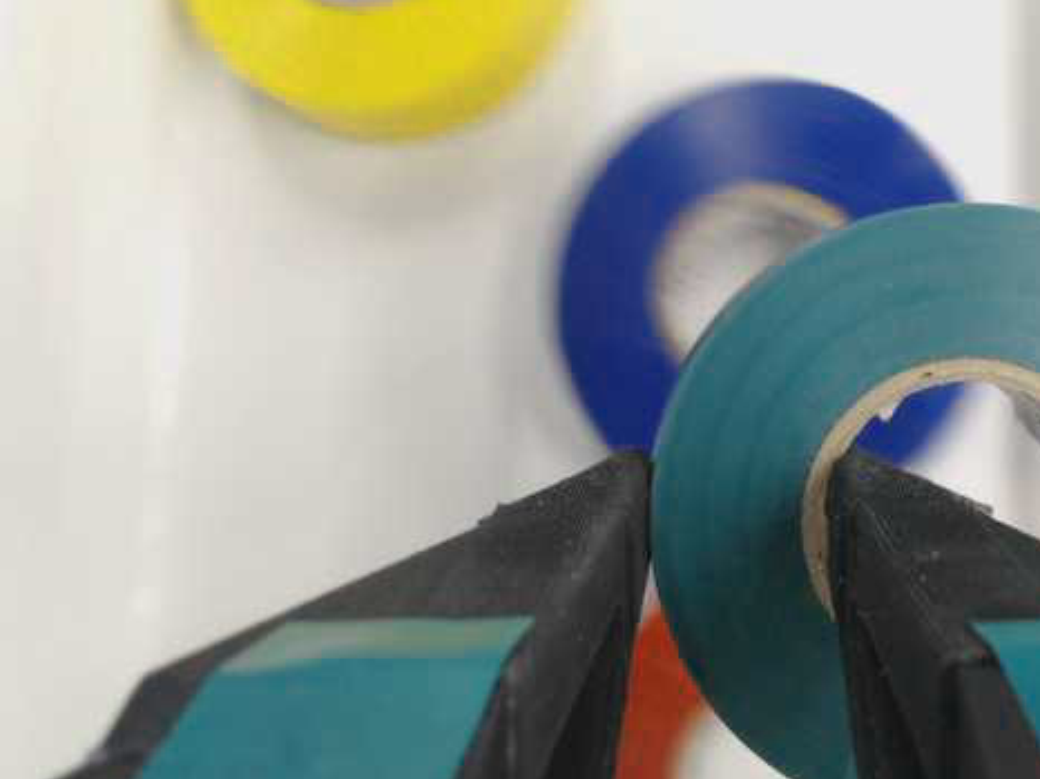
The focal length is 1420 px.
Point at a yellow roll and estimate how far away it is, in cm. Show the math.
Position in the image: (398, 52)
Edges: (197, 23), (561, 23)
Size in the image = 561 − 197 = 364 px
Physical size ≈ 6.6 cm
Depth = focal length × physical size ÷ size in the image = 1420 × 6.6 ÷ 364 = 25.7 cm
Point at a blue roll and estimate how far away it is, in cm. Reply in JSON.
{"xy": [815, 141], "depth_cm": 23.7}
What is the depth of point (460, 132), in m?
0.27
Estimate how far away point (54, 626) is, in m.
0.25
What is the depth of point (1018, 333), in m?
0.14
